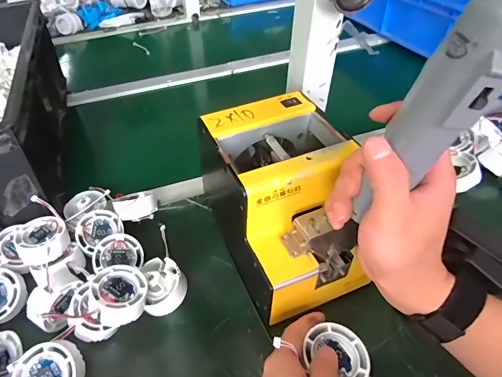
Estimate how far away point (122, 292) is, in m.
0.34
